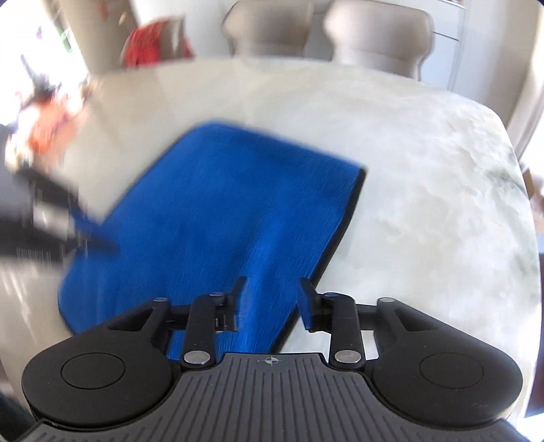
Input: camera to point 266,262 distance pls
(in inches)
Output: 9.0
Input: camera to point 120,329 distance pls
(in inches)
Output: 2.7
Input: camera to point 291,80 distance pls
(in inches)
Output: 17.9
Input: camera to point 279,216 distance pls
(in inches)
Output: 10.1
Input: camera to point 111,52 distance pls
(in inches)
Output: 62.0
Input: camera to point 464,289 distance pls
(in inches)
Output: 7.6
